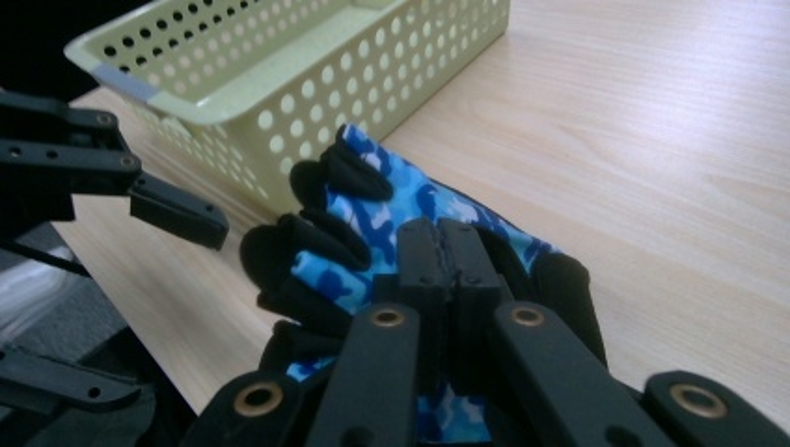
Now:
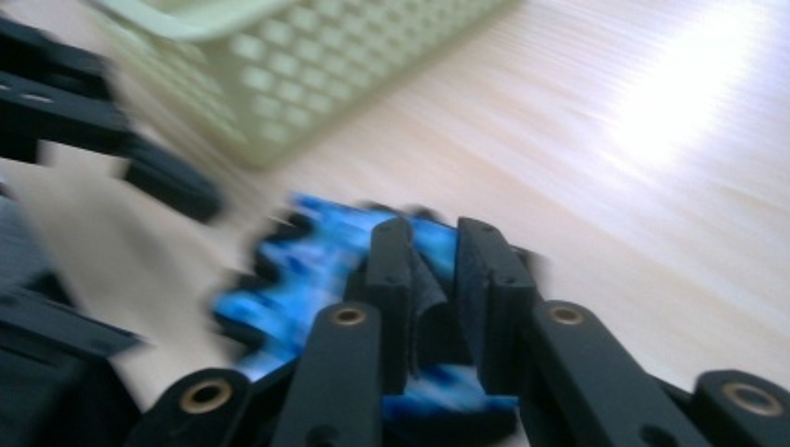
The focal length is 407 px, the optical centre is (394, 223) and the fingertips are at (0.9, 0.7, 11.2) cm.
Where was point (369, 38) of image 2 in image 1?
[365, 93]
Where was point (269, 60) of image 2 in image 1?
[284, 128]
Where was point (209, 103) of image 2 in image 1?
[234, 168]
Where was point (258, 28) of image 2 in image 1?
[273, 103]
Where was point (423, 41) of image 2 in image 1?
[412, 87]
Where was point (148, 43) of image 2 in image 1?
[185, 129]
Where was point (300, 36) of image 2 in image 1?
[308, 103]
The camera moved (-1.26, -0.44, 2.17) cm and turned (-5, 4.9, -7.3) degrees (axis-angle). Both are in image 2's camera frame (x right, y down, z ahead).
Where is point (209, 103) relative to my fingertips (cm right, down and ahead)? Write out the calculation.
Same point in image 1: (234, 168)
Lens distortion: small
Without the rotation = (234, 168) rotated by (5, -4.9, 7.3) degrees = (200, 105)
Shift in x = 200 - 209 = -9 px, too small to triangulate
Depth ≈ 19.9 cm
Right of the camera = (x - centre x) × depth / focal length = (209 - 394) × 19.9 / 407 = -9.0 cm
Down from the camera = (y - centre y) × depth / focal length = (103 - 223) × 19.9 / 407 = -5.9 cm
From the fingertips = (right, down, depth) - fingertips = (-9.0, -5.9, 19.9) - (0.9, 0.7, 11.2) = (-9.9, -6.6, 8.7) cm
If I closed now, would that point be between the fingertips? no
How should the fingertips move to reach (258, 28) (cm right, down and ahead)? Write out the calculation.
Same point in image 1: (273, 103)
Lens distortion: small
Without the rotation = (273, 103) rotated by (5, -4.9, 7.3) degrees = (249, 41)
Shift in y = 41 - 28 = 13 px
Pixels from centre = 41 - 223 = -182 px
Depth = (focal length × move down - pixels from centre × move ahead) / shift = (407 × (-0.44) - (-182) × 2.17) / 13 = (-179.08 - (-394.94)) / 13 = 215.86 / 13 = 16.6 cm
Right of the camera = (x - centre x) × depth / focal length = (258 - 394) × 16.6 / 407 = -5.5 cm
Down from the camera = (y - centre y) × depth / focal length = (28 - 223) × 16.6 / 407 = -8.0 cm
From the fingertips = (right, down, depth) - fingertips = (-5.5, -8.0, 16.6) - (0.9, 0.7, 11.2) = (-6.4, -8.7, 5.4) cm
If I closed now, would that point be between the fingertips? no
